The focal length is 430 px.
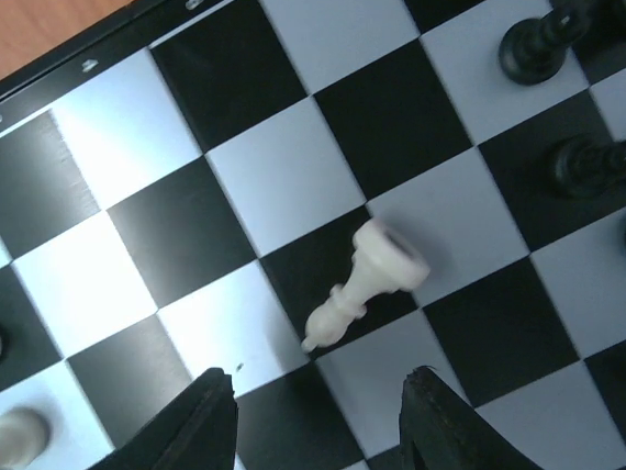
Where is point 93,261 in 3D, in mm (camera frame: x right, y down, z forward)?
(-61, 8, 119)

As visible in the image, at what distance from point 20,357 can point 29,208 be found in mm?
43

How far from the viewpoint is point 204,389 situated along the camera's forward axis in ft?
0.251

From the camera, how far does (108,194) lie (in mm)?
118

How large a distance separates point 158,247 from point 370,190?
6.0 cm

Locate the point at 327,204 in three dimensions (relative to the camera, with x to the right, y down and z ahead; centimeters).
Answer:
(0.4, -0.8, 11.4)

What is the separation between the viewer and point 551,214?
0.111 meters

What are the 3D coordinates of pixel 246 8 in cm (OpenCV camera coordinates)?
(-1.7, -5.9, 11.2)

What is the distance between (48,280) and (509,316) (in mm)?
127

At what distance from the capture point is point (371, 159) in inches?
4.43

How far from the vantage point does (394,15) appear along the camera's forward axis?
0.360 ft

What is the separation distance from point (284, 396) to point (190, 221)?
0.055 meters

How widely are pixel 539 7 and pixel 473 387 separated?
0.326 ft

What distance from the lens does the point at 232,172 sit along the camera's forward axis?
0.115 metres

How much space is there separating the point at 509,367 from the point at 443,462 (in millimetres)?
59

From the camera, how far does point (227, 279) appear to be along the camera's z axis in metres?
0.117

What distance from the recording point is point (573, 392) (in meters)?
0.113

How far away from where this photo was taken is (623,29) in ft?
0.349
